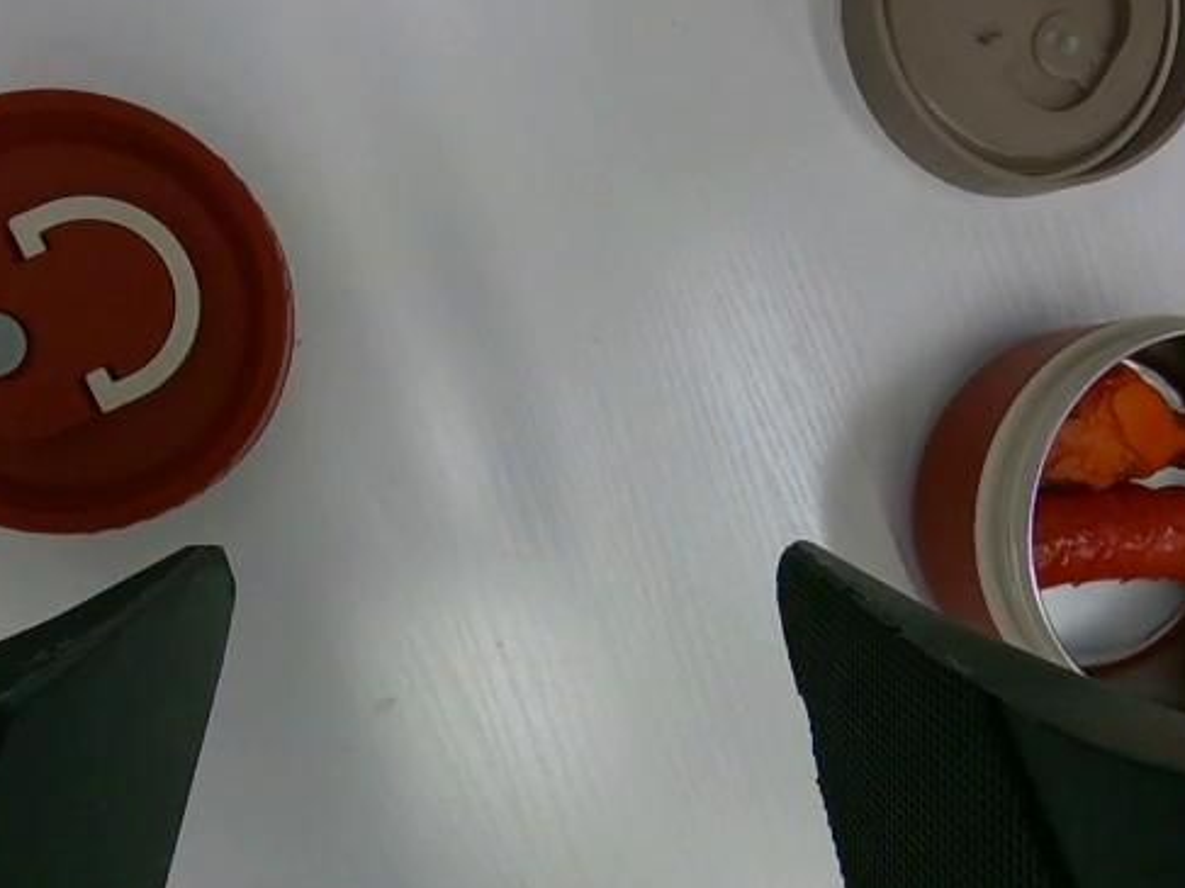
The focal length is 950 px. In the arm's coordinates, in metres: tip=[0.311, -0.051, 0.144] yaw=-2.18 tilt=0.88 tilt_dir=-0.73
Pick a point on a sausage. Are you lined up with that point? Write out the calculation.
Sausage: at (1122, 531)
Where the gripper would land if lowered vertically: (439, 514)
Offset right in the picture ≈ 0.193 m
Offset up in the picture ≈ -0.006 m
Picture right, in the arm's axes = (cos(yaw), sin(yaw)) = (cos(-2.18), sin(-2.18)) = (-0.572, -0.820)
Picture up, in the arm's axes = (-sin(yaw), cos(yaw)) = (0.820, -0.572)
Move = offset right * picture right + offset up * picture up = 0.193 * (-0.572, -0.820) + (-0.006) * (0.820, -0.572) = (-0.115, -0.155) m
Target = tip + move = (0.311, -0.051) + (-0.115, -0.155) = (0.196, -0.206) m
Distance to move = sqrt((-0.115)^2 + (-0.155)^2) = 0.193 m
Lined up (within 0.02 m)? 0.193 >= 0.02, so no
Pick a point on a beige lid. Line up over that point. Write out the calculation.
Beige lid: at (1037, 6)
Where the gripper would land if lowered vertically: (439, 514)
Offset right in the picture ≈ 0.186 m
Offset up in the picture ≈ 0.156 m
Picture right, in the arm's axes = (cos(yaw), sin(yaw)) = (cos(-2.18), sin(-2.18)) = (-0.572, -0.820)
Picture up, in the arm's axes = (-sin(yaw), cos(yaw)) = (0.820, -0.572)
Move = offset right * picture right + offset up * picture up = 0.186 * (-0.572, -0.820) + 0.156 * (0.820, -0.572) = (0.022, -0.242) m
Target = tip + move = (0.311, -0.051) + (0.022, -0.242) = (0.333, -0.293) m
Distance to move = sqrt(0.022^2 + (-0.242)^2) = 0.243 m
Lined up already (within 0.02 m)? 0.243 >= 0.02, so no
